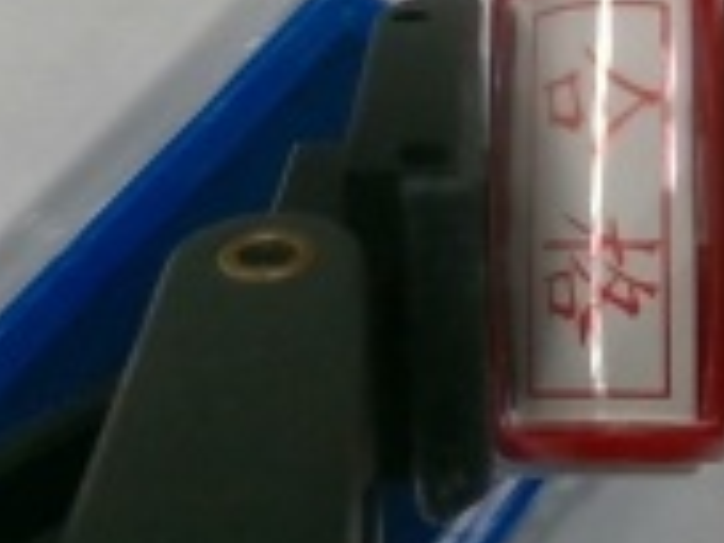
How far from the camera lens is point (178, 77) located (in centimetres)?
21.7

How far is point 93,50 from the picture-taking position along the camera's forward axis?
221 millimetres

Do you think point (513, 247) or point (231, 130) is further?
point (231, 130)

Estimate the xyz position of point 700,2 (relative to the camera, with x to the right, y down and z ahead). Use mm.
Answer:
(31, -25, 101)

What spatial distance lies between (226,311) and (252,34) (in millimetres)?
151

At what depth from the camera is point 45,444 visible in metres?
0.080

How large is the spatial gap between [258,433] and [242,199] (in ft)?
0.429

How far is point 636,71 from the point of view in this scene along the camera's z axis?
10.0 centimetres

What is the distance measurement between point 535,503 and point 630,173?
83 mm

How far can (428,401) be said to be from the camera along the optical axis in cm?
9.0

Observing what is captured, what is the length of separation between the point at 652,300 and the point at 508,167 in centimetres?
1.7

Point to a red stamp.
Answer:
(609, 210)

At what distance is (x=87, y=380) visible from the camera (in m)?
0.185

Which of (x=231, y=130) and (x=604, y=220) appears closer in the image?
(x=604, y=220)

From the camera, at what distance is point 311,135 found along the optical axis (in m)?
0.196

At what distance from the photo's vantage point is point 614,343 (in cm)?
9.7

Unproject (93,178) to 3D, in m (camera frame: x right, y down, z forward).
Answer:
(-0.047, -0.017, 0.212)
